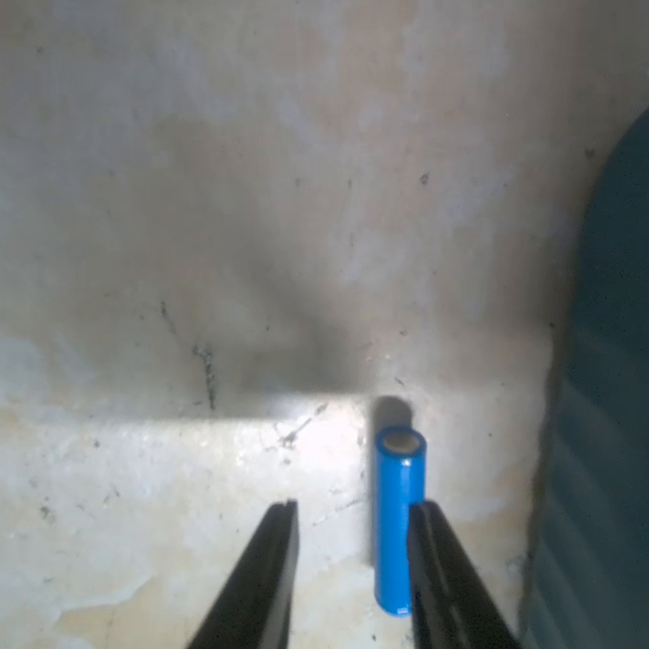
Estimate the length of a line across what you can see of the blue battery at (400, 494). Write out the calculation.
Physical span ~ 5.0 cm
Endpoints: (400, 425), (400, 616)
Span in the image = 616 - 425 = 191 px
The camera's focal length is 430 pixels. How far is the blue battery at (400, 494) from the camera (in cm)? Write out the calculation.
Depth = focal length * physical span / span in the image = 430 * 5.0 / 191 = 11.3 cm
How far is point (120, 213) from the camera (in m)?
0.10
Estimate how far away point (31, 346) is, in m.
0.10
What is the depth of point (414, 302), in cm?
11.4
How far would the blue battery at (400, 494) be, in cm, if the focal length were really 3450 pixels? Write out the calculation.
Depth = focal length * physical span / span in the image = 3450 * 5.0 / 191 = 90.3 cm
